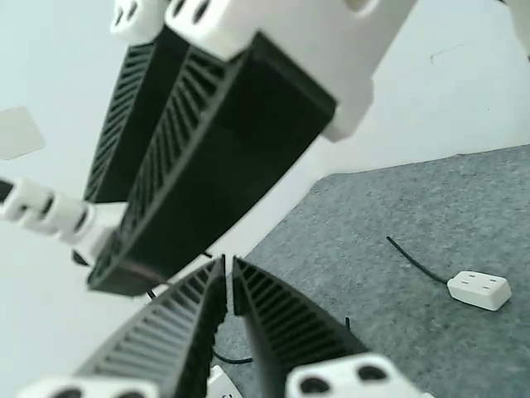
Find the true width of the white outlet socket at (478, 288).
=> In reality, the white outlet socket at (478, 288) is 3.3 centimeters wide.
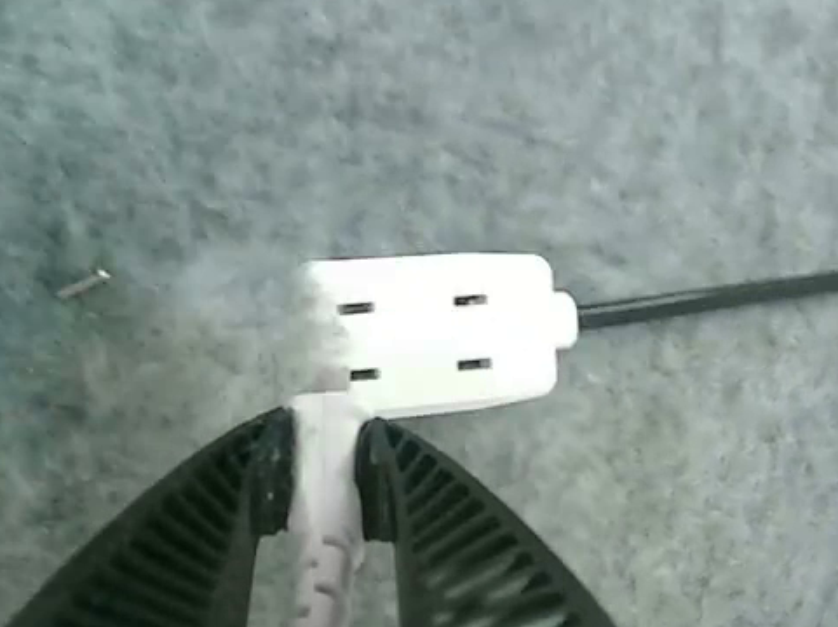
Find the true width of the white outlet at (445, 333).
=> In reality, the white outlet at (445, 333) is 3.1 centimeters wide.
